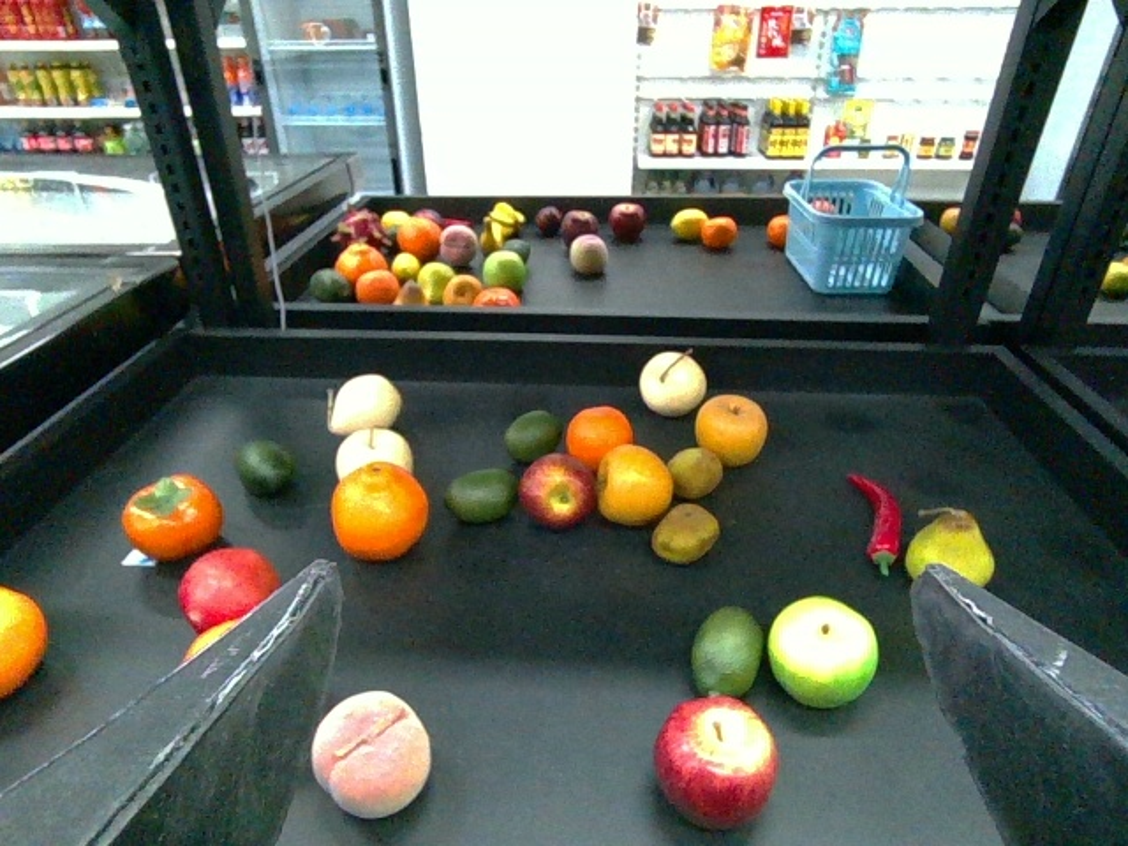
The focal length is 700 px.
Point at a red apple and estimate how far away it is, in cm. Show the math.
Position in the image: (714, 748)
Endpoints: (654, 763), (776, 763)
Span in pixels = 776 - 654 = 122 px
Physical span ≈ 8.1 cm
Distance from the camera = focal length · physical span / span in pixels = 700 · 8.1 / 122 = 46.5 cm
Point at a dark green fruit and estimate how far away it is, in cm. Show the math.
Position in the image: (483, 494)
Endpoints: (445, 496), (515, 496)
Span in pixels = 515 - 445 = 70 px
Physical span ≈ 7.6 cm
Distance from the camera = focal length · physical span / span in pixels = 700 · 7.6 / 70 = 76.0 cm
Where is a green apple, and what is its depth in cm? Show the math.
Position in the image: (820, 642)
Endpoints: (793, 695), (850, 608)
Span in pixels = √((850 - 793)² + (695 - 608)²) = 104 px
Physical span ≈ 8.5 cm
Distance from the camera = focal length · physical span / span in pixels = 700 · 8.5 / 104 = 57.2 cm
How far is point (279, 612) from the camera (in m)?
0.087
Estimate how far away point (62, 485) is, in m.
0.801
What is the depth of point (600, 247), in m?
1.609
